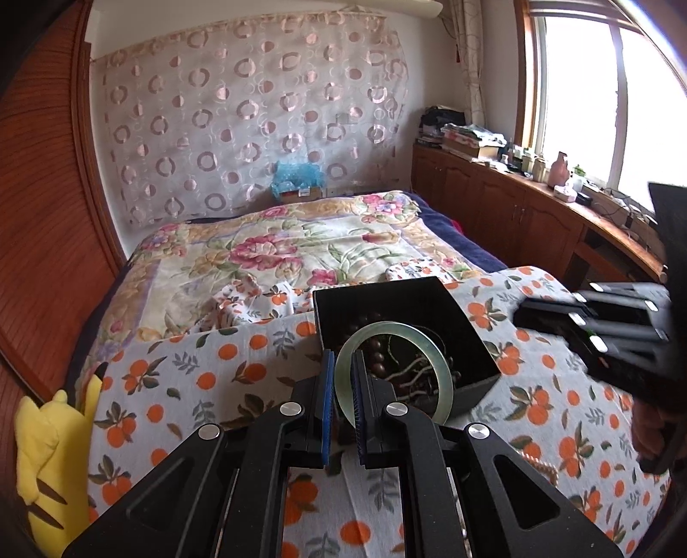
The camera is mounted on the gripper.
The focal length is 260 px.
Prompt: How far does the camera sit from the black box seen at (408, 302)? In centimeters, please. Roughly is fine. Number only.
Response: 26

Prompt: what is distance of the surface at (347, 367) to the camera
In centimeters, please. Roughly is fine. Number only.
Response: 12

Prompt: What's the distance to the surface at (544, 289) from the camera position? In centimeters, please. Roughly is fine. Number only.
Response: 33

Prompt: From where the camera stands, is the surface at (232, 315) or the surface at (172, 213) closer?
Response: surface at (232, 315)

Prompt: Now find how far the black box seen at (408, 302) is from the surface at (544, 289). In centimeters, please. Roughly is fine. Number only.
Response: 26

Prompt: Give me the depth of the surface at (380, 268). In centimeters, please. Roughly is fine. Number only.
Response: 86

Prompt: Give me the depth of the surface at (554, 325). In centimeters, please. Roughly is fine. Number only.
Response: 12

